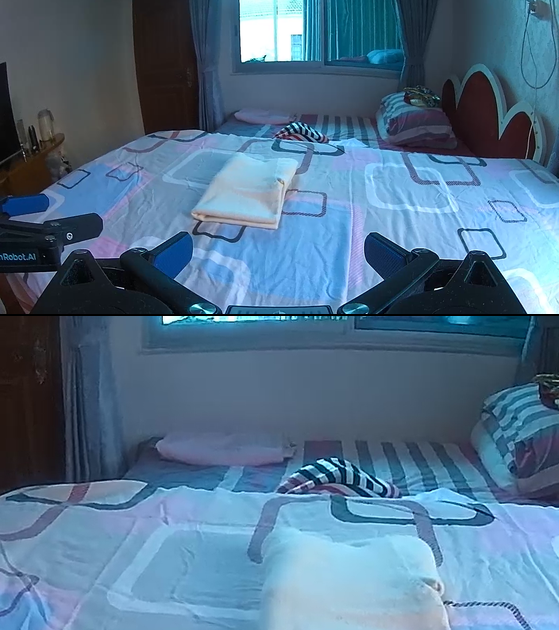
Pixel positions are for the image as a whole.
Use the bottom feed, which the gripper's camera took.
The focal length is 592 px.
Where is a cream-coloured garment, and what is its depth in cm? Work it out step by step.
Position in the image: (355, 618)
Endpoints: (261, 611), (447, 611)
Span in pixels = 447 − 261 = 186 px
Actual span ≈ 17.7 cm
Depth = focal length × actual span / span in pixels = 592 × 17.7 / 186 = 56.3 cm
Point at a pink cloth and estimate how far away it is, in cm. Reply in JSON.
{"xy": [224, 448], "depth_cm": 211.3}
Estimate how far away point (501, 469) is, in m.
1.91
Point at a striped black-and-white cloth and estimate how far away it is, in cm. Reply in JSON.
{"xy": [339, 477], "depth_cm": 139.7}
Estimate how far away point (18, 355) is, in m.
2.11
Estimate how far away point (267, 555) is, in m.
0.66
